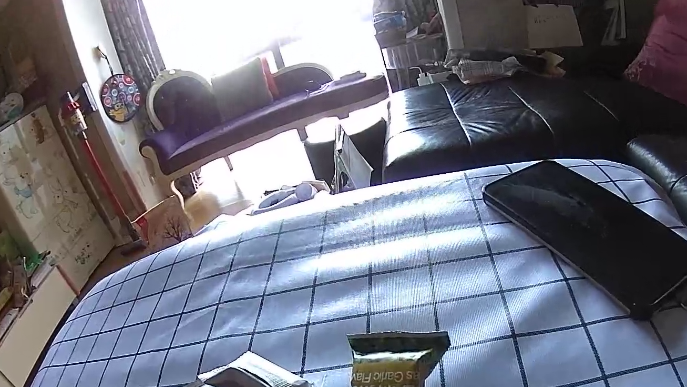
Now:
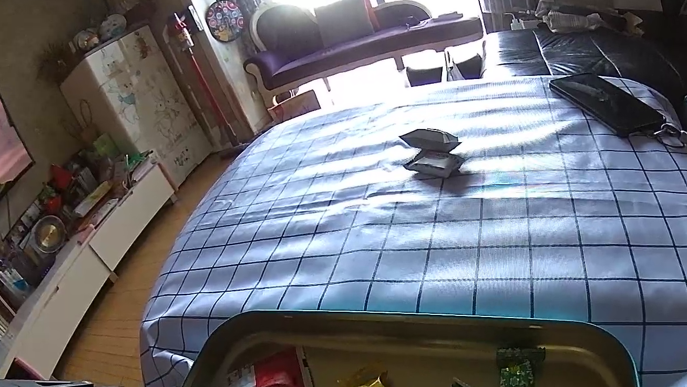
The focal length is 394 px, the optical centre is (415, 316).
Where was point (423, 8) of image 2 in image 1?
[324, 70]
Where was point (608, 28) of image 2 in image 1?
[526, 71]
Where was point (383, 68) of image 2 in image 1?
[285, 140]
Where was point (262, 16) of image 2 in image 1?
[158, 91]
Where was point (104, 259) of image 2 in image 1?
[10, 378]
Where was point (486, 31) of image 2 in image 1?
[391, 90]
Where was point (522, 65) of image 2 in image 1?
[433, 129]
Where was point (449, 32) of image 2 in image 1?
[352, 95]
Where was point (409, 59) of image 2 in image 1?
[311, 128]
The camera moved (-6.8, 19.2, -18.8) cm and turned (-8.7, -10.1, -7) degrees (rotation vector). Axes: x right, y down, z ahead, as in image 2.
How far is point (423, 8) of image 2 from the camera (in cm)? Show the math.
Match in image 1: (324, 70)
Lens distortion: too large to triangulate
Depth by eye ≈ 222.5 cm
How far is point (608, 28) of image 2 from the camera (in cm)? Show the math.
Match in image 1: (526, 71)
Lens distortion: too large to triangulate
Depth by eye ≈ 133.6 cm
